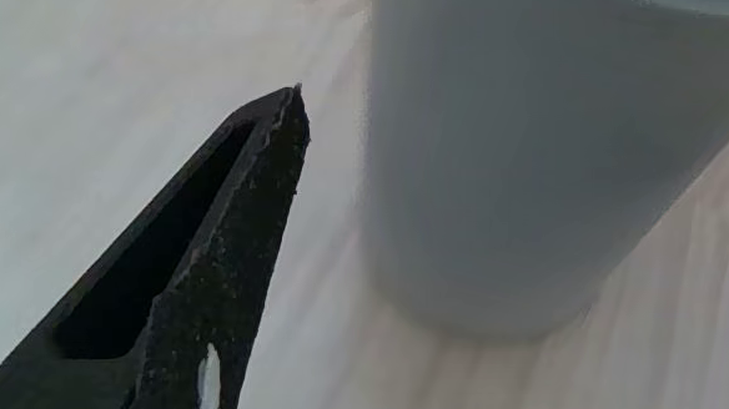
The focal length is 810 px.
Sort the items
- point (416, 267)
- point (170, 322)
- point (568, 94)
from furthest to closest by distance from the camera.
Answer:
point (416, 267), point (568, 94), point (170, 322)

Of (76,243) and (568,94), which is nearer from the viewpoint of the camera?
(568,94)

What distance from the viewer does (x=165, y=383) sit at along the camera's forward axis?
0.090 meters

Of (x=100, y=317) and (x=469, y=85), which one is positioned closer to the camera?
(x=100, y=317)

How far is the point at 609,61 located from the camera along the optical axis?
11.2 cm

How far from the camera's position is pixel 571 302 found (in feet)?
0.602

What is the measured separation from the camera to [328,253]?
0.672ft

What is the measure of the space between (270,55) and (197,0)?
1.16 inches

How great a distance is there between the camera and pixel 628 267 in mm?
209

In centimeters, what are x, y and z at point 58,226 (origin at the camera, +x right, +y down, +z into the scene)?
(-6.8, 0.4, 20.4)

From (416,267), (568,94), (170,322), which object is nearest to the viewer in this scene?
(170,322)

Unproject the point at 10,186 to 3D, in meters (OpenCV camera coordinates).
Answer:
(-0.080, -0.005, 0.209)

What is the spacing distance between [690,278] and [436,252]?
82 mm

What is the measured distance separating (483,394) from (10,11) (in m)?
0.163

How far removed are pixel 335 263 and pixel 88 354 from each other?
11.0 centimetres

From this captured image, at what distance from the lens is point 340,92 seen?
232mm

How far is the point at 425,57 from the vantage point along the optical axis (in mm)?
131

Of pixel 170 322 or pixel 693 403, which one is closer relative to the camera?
pixel 170 322

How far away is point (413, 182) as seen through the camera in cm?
15.9

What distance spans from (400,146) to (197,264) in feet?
0.214

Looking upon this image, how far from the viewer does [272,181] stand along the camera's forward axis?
4.94 inches

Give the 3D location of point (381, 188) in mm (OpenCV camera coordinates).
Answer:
(4, -4, 174)

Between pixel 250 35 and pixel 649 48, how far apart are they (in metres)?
0.153
